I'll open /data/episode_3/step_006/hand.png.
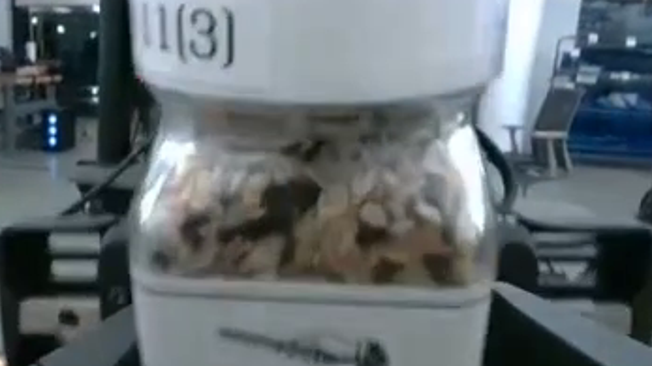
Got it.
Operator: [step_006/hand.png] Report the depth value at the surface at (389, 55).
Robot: 6.4 cm.
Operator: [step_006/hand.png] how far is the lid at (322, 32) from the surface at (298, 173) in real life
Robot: 1.6 cm.
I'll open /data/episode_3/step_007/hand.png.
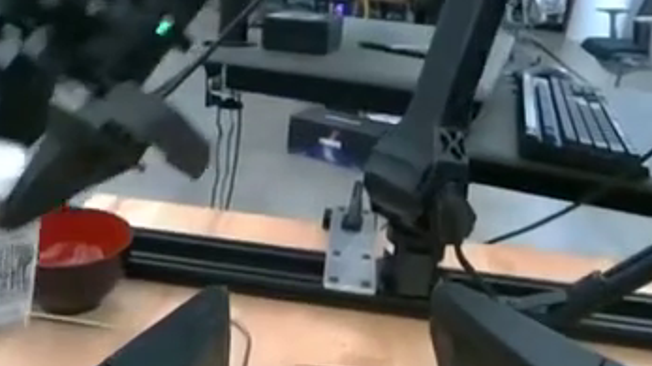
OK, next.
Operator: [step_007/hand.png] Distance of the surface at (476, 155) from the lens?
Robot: 84.9 cm.
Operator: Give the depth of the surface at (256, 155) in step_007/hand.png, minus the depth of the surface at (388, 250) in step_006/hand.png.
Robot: 302.5 cm.
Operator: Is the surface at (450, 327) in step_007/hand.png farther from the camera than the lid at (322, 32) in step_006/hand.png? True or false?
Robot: True.
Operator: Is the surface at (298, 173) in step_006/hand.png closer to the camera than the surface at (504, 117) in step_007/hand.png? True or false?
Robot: True.
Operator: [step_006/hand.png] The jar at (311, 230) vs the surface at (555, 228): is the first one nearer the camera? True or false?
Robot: True.
